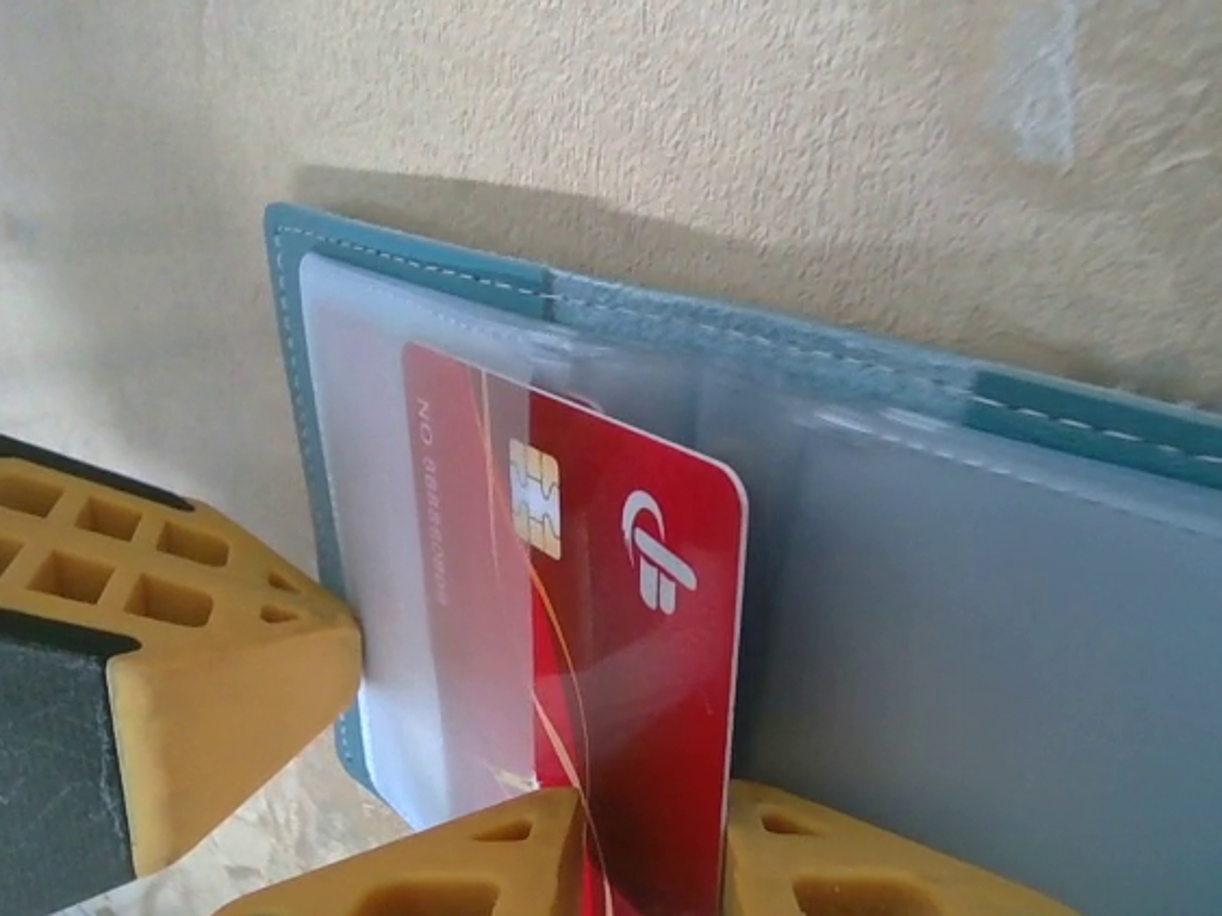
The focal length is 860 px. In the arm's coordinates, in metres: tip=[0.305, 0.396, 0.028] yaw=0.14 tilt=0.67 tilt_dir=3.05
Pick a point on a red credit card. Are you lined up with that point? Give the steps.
Red credit card: at (630, 628)
Spot straight below the gripper: (650, 824)
Error right in the image ~ 0.001 m
Error up in the image ~ 0.025 m
Image right, in the arm's axes = (cos(yaw), sin(yaw)) = (cos(0.14), sin(0.14)) = (0.990, 0.140)
Image up, in the arm's axes = (-sin(yaw), cos(yaw)) = (-0.140, 0.990)
Move = error right * image right + error up * image up = 0.001 * (0.990, 0.140) + 0.025 * (-0.140, 0.990) = (-0.003, 0.025) m
Target = tip + move = (0.305, 0.396) + (-0.003, 0.025) = (0.302, 0.421) m
Distance to move = sqrt((-0.003)**2 + 0.025**2) = 0.025 m
Lined up (within 0.02 m)? 0.025 >= 0.02, so no
